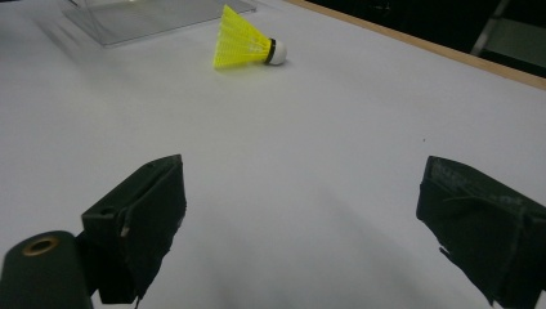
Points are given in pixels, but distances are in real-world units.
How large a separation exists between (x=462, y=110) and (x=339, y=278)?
0.750 ft

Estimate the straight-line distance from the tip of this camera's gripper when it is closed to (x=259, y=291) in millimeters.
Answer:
73

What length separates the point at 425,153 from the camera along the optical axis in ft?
0.746

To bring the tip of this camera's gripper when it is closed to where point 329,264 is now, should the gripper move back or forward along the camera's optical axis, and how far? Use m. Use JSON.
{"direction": "forward", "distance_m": 0.043}

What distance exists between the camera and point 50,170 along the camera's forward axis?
196 mm

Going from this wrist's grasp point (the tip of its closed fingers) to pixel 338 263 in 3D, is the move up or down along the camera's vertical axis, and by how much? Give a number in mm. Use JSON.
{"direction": "down", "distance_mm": 55}

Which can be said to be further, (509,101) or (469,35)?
(469,35)

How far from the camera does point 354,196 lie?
7.55 inches

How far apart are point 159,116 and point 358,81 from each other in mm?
210

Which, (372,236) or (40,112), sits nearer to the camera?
(372,236)

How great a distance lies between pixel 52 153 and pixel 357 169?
0.229 m

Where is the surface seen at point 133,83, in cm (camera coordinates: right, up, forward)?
(-14.2, 7.3, 28.4)

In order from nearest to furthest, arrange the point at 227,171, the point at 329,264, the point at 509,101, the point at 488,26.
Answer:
the point at 329,264
the point at 227,171
the point at 509,101
the point at 488,26

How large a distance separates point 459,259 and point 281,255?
0.103 meters

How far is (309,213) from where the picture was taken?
180mm

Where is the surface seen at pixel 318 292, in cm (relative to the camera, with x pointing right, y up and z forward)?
(2.4, -7.2, 14.4)

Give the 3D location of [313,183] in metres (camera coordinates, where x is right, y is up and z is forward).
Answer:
(0.029, -0.021, 0.199)

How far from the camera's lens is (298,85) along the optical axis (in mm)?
295

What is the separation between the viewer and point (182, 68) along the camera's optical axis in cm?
31.0

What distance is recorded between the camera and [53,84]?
27.4cm

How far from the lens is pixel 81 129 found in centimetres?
22.8

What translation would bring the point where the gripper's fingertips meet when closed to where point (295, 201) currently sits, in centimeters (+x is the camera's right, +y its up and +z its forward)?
(0.6, -2.5, 7.4)

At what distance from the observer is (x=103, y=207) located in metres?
0.064

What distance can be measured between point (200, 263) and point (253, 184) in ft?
0.206

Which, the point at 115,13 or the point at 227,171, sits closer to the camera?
the point at 227,171

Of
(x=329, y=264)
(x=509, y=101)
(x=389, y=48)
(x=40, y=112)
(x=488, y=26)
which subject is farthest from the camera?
(x=488, y=26)

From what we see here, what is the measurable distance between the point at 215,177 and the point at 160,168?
118 millimetres
